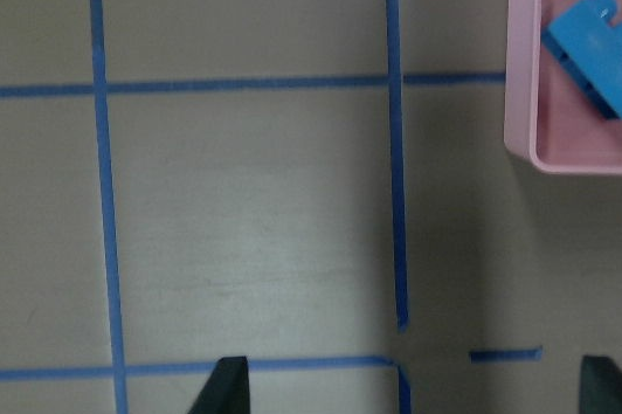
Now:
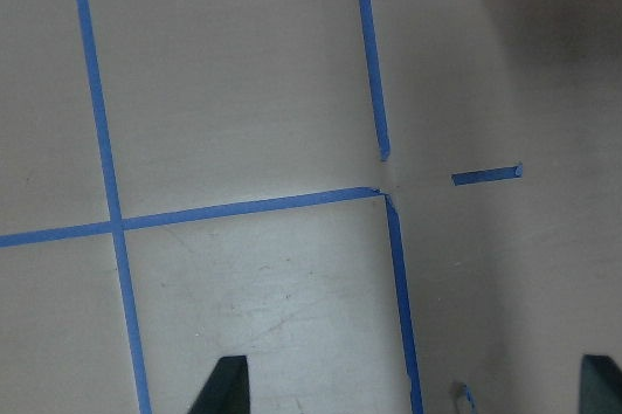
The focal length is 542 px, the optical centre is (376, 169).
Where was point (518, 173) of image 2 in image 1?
[537, 357]
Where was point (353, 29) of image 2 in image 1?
[383, 198]
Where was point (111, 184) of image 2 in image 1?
[120, 332]
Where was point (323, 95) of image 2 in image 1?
[345, 261]
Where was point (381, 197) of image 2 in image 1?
[394, 367]
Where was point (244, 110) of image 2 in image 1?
[263, 270]
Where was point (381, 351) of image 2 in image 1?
out of view
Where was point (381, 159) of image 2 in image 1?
[398, 330]
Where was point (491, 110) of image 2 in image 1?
[516, 292]
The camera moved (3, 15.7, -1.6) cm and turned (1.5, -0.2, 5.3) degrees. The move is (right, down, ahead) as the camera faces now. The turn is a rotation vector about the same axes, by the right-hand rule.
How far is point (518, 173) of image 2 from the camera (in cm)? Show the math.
Same point in image 1: (537, 357)
Lens distortion: small
Without the rotation = (537, 357) rotated by (-1.5, 0.2, -5.3) degrees = (558, 357)
Parallax in y = 357 - 173 = 184 px
Pixels from centre = 357 - 169 = 188 px
Depth = (focal length · move down - pixels from centre · move ahead) / parallax = (542 · 15.7 - 188 · (-1.6)) / 184 = (8509.4 - (-300.8)) / 184 = 8810.2 / 184 = 47.9 cm
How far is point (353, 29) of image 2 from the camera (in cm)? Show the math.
Same point in image 1: (383, 198)
Lens distortion: small
Without the rotation = (383, 198) rotated by (-1.5, 0.2, -5.3) degrees = (388, 211)
Parallax in y = 211 - 29 = 182 px
Pixels from centre = 211 - 169 = 42 px
Depth = (focal length · move down - pixels from centre · move ahead) / parallax = (542 · 15.7 - 42 · (-1.6)) / 182 = (8509.4 - (-67.2)) / 182 = 8576.6 / 182 = 47.1 cm
